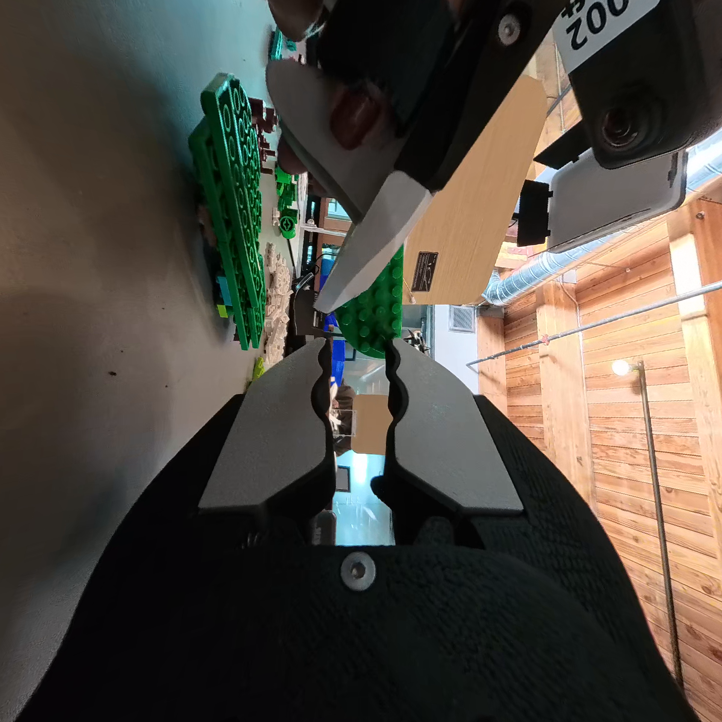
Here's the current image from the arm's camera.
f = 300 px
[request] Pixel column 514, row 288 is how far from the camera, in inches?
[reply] 117.6 in
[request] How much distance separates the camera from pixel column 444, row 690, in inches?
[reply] 1.5 in
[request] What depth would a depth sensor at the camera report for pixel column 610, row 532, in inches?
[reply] 105.4 in
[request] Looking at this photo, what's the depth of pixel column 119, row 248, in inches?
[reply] 2.7 in
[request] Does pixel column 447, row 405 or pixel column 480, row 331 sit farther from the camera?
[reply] pixel column 480, row 331
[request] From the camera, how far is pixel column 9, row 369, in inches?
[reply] 1.8 in
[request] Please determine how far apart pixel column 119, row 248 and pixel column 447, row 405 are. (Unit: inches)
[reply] 3.6 in
